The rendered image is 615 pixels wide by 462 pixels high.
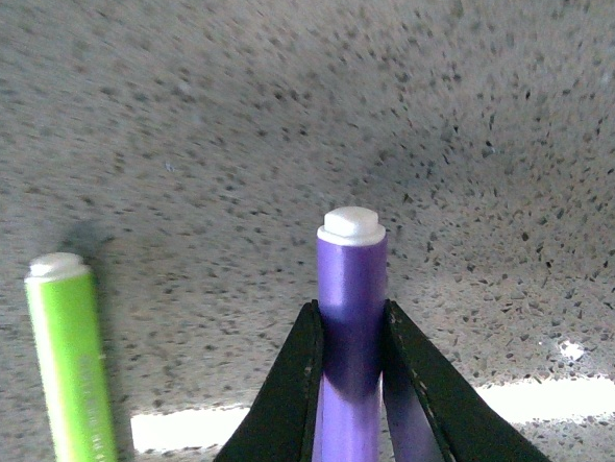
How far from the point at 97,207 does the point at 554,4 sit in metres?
0.13

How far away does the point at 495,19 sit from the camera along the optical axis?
105mm

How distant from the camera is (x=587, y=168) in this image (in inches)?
4.37

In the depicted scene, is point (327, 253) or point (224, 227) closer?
point (327, 253)

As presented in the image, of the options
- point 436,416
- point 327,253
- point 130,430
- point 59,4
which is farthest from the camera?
point 130,430

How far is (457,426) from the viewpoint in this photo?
0.06m

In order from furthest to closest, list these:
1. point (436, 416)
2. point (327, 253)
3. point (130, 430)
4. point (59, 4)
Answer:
point (130, 430) → point (59, 4) → point (327, 253) → point (436, 416)

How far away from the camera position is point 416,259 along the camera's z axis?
0.12 m

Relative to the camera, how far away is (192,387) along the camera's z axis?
5.03 inches

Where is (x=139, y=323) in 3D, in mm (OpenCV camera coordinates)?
(-51, 28, 125)

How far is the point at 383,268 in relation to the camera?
0.09 m

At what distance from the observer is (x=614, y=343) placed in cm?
11.9

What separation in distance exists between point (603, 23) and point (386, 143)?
0.06 m

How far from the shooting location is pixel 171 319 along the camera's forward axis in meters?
0.12

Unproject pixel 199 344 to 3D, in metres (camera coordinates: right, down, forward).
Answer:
(-0.033, 0.034, 0.125)

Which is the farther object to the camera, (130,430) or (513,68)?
(130,430)

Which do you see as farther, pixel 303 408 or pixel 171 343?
pixel 171 343

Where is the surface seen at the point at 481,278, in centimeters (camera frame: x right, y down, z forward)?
(4.9, 1.4, 11.8)

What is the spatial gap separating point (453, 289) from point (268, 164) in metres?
0.06

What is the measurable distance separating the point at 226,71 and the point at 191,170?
2.9 centimetres

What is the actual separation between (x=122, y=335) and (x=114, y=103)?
0.223ft

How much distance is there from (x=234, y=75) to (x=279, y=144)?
22 millimetres

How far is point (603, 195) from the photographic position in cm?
11.2
